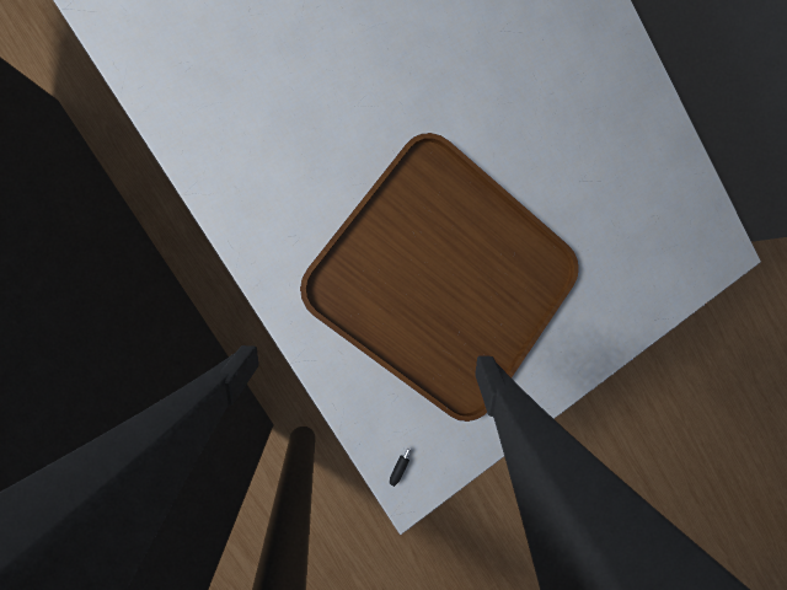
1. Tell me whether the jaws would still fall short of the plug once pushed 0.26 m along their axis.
no
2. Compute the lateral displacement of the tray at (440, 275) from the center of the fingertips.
About 0.060 m right, I think.
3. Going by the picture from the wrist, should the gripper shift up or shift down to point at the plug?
Looks like down.
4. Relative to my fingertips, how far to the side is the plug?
0.014 m right, approximately.
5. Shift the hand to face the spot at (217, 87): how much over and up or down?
Slide 0.182 m left and 0.139 m up.
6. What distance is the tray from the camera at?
Around 0.427 m.
